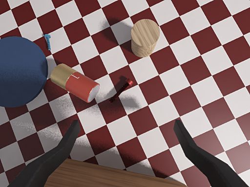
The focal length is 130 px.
How far do the fingertips need to slide left or right to match up with the coaster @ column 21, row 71?
A: right by 138 millimetres
B: left by 138 millimetres

B: left by 138 millimetres

Is the bolt @ column 121, row 90 left or right of the gripper, and by how much?

left by 6 millimetres

Is the cylinder found on the right side of the jaws from the camera's view?
A: No
B: Yes

B: Yes

Fingertips to the battery: how far?
A: 72 millimetres
B: 157 millimetres

A: 72 millimetres

